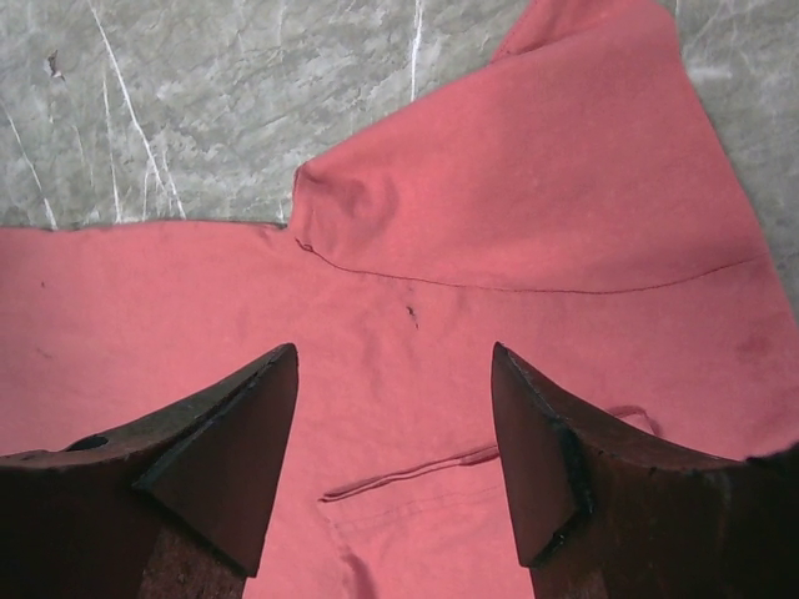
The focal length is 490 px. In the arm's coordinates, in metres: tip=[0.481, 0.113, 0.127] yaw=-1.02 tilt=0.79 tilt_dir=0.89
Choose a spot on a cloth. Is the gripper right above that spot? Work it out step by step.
Cloth: at (551, 209)
Spot straight below the gripper: (471, 302)
Error right in the picture ≈ 0.038 m
Error up in the picture ≈ 0.047 m
Picture right, in the arm's axes = (cos(yaw), sin(yaw)) = (cos(-1.02), sin(-1.02)) = (0.523, -0.852)
Picture up, in the arm's axes = (-sin(yaw), cos(yaw)) = (0.852, 0.523)
Move = error right * picture right + error up * picture up = 0.038 * (0.523, -0.852) + 0.047 * (0.852, 0.523) = (0.060, -0.008) m
New position = tip + move = (0.481, 0.113) + (0.060, -0.008) = (0.541, 0.105) m
Distance to move = sqrt(0.060^2 + (-0.008)^2) = 0.061 m
Lined up (within 0.02 m)? 0.061 >= 0.02, so no
